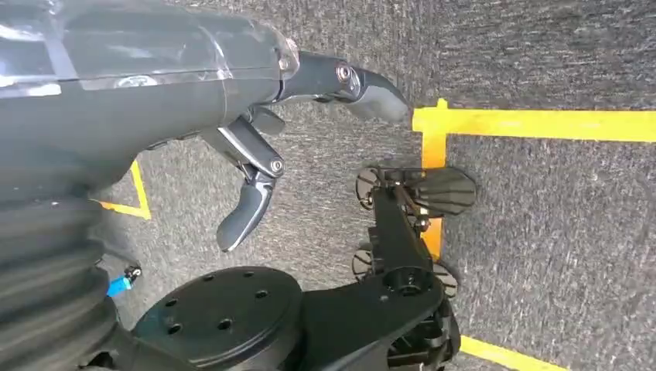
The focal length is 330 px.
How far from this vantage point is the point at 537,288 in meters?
0.507

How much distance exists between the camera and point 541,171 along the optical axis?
45.9 centimetres

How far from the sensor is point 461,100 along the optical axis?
47.8cm

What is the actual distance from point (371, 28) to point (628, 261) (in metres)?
0.489

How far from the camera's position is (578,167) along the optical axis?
0.438m

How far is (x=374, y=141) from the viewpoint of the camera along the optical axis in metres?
0.553

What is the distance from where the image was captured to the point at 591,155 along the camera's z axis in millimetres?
429

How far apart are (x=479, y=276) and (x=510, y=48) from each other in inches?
13.63

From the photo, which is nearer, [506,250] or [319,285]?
[506,250]

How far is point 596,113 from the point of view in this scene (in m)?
0.414

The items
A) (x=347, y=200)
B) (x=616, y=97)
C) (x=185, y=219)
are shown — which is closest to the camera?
(x=616, y=97)

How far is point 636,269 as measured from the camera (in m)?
0.444

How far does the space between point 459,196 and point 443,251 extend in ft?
0.333

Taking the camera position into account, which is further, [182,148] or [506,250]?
[182,148]

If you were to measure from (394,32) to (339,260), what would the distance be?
42.0cm

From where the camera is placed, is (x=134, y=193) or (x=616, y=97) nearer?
(x=616, y=97)

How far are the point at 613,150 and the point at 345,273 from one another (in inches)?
18.50

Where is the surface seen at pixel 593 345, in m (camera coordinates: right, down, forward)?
(0.397, 0.242, 0.498)

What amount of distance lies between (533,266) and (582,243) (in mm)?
74

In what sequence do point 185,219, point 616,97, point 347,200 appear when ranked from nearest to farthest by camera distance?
1. point 616,97
2. point 347,200
3. point 185,219

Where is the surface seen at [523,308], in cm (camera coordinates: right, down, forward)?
(30.4, 19.3, 52.5)

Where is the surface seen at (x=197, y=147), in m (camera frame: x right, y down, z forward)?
(-0.306, -0.091, 0.747)

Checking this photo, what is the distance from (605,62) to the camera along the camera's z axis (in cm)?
39.6
